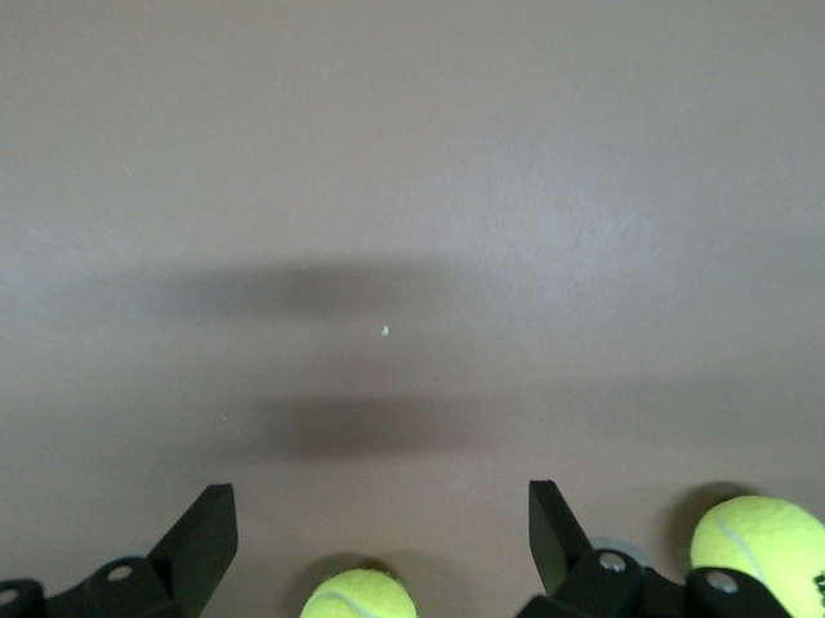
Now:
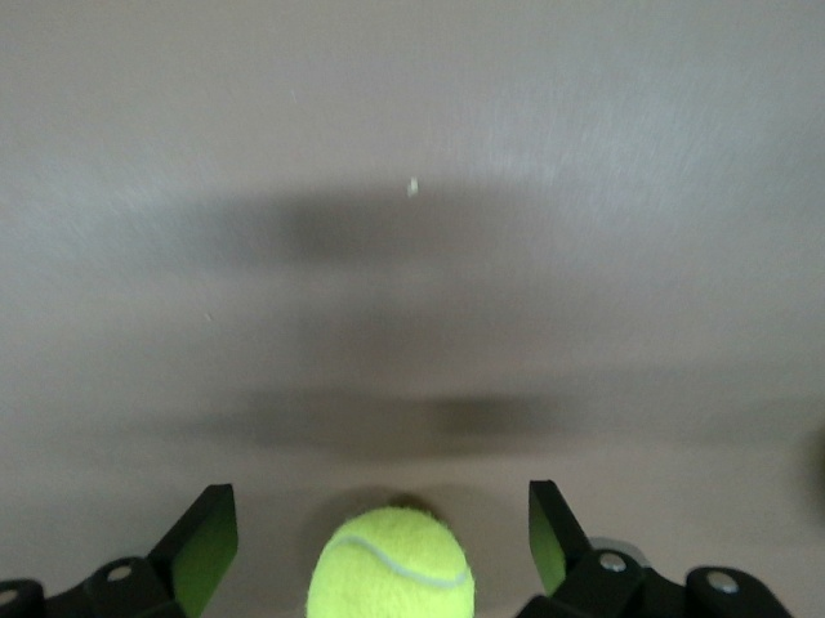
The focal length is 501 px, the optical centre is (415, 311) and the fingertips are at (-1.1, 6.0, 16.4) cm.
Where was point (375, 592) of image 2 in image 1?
out of view
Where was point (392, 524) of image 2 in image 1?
[361, 581]
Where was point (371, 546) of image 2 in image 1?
[346, 598]
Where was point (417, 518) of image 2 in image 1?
[379, 576]
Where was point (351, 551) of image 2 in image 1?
[330, 602]
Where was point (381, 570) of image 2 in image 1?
[354, 615]
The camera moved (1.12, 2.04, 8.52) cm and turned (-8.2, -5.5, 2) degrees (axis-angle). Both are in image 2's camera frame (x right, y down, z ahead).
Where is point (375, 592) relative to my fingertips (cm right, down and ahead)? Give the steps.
Match in image 1: out of view, so can't triangulate
Depth by eye ~ 17.9 cm
Right of the camera ~ -1.4 cm
Down from the camera ~ 10.2 cm
Offset = (right, down, depth) - fingertips = (-1.4, 10.2, 17.9) - (-1.1, 6.0, 16.4) = (-0.3, 4.2, 1.5) cm
If I closed now, would that point be between the fingertips? no
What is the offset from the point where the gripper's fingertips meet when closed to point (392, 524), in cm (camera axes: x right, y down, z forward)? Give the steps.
Match in image 1: (361, 581)
Lens distortion: small, but the point shifts too little to triangulate reliably
Depth by eye ~ 19.9 cm
Right of the camera = (x - centre x) * depth / focal length = (392 - 415) * 19.9 / 501 = -0.9 cm
Down from the camera = (y - centre y) * depth / focal length = (524 - 311) * 19.9 / 501 = 8.5 cm
Offset = (right, down, depth) - fingertips = (-0.9, 8.5, 19.9) - (-1.1, 6.0, 16.4) = (0.2, 2.5, 3.5) cm
If I closed now, would that point be between the fingertips? no
